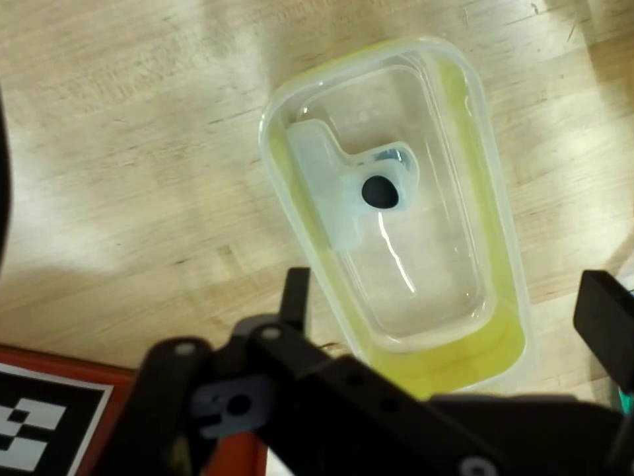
**Question:** How far off is the translucent yellow container @ (463,357) from whoever took this picture? Use a full sentence.
**Answer:** From where the picture was taken, the translucent yellow container @ (463,357) is about 0.373 metres away.

**Question:** Can you tell how far the spot at (179,204) is from the camera? Use a full sentence.
**Answer:** The spot at (179,204) has a depth from the camera of 0.320 metres.

**Question:** Which one is less deep in the scene, the spot at (500,320) or the spot at (622,174)? Use a full sentence.
**Answer:** Depth-wise, of the spot at (500,320) and the spot at (622,174), the nearer is the spot at (622,174).

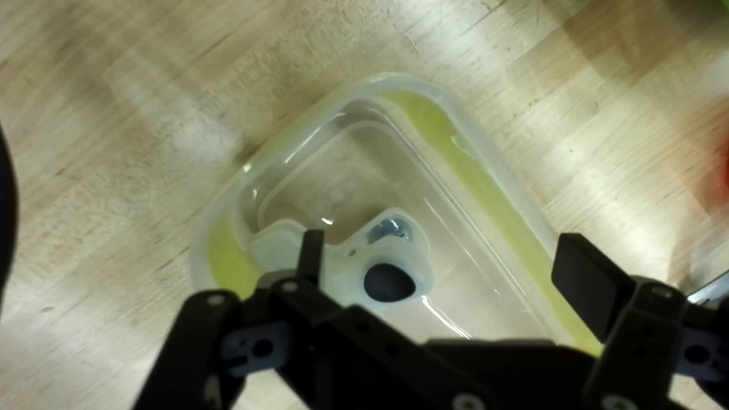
**Question:** How far off is the spot at (72,184) from whoever took this picture? Use a full sentence.
**Answer:** From where the picture was taken, the spot at (72,184) is about 0.182 metres away.

**Question:** Can you tell how far the spot at (362,139) is from the camera? Use a full sentence.
**Answer:** The spot at (362,139) has a depth from the camera of 0.203 metres.

**Question:** Which one is less deep in the scene, the spot at (487,126) or the spot at (713,167)? Use a full sentence.
**Answer:** Depth-wise, of the spot at (487,126) and the spot at (713,167), the nearer is the spot at (487,126).

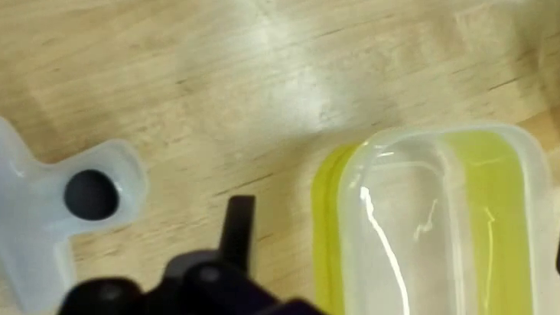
**Question:** How far off is the wide white clip @ (4,201) from whoever took this picture? Use a full sentence.
**Answer:** From where the picture was taken, the wide white clip @ (4,201) is about 0.237 metres away.

**Question:** Can you tell how far the spot at (50,7) is from the camera? Use a full sentence.
**Answer:** The spot at (50,7) has a depth from the camera of 0.264 metres.

**Question:** Which one is less deep in the scene, the spot at (62,268) or the light wooden counter @ (279,41)? Use a full sentence.
**Answer:** Depth-wise, of the spot at (62,268) and the light wooden counter @ (279,41), the nearer is the spot at (62,268).

